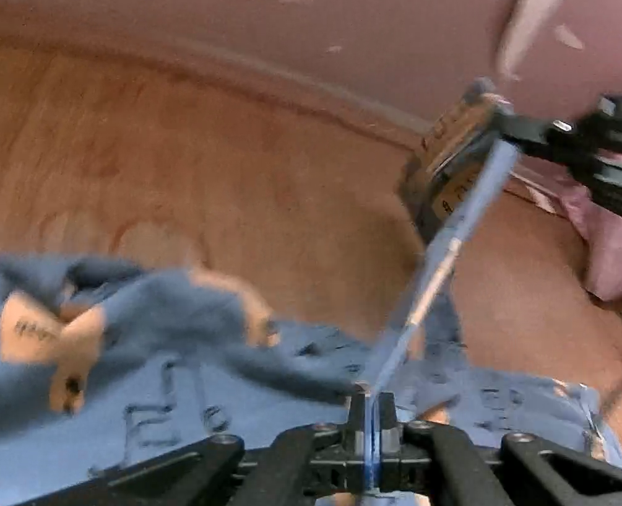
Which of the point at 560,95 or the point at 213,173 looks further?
the point at 560,95

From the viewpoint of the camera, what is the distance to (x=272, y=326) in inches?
8.89

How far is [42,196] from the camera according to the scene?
0.206 m

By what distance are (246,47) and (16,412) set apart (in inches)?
16.43

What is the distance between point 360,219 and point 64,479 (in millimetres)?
270

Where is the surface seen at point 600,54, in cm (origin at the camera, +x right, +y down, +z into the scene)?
(41.5, -30.8, 53.2)

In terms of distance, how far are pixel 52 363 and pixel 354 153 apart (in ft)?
1.082

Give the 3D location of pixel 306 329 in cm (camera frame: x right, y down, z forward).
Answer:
(-0.3, 4.0, 23.6)

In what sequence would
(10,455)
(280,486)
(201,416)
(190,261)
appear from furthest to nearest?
(190,261) → (201,416) → (10,455) → (280,486)

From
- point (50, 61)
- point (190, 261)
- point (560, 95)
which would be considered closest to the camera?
point (190, 261)

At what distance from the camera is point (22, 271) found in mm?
161

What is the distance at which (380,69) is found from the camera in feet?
1.677

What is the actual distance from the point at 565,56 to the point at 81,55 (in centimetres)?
59.5

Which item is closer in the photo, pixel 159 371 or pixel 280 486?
pixel 280 486

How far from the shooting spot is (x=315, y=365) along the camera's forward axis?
0.731 ft

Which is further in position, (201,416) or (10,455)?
(201,416)

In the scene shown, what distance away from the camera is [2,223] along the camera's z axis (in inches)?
7.17

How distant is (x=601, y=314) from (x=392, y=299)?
393 mm

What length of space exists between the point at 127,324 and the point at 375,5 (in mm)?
428

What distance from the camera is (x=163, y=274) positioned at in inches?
7.76

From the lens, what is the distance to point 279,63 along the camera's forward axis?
47.2 cm

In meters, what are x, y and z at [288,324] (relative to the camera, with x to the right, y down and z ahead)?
(-0.012, 0.036, 0.233)

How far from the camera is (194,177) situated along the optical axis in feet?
0.915
